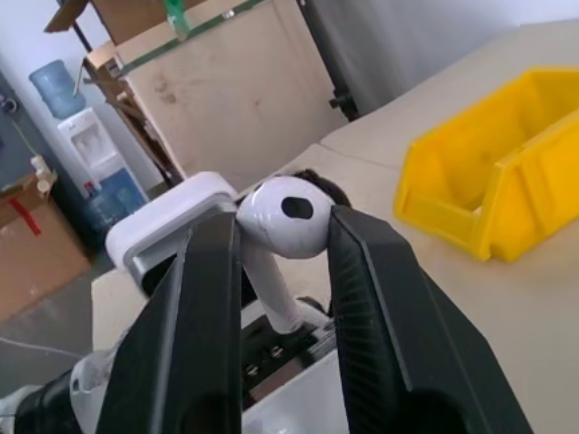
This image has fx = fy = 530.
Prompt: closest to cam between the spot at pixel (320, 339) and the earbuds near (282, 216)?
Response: the earbuds near (282, 216)

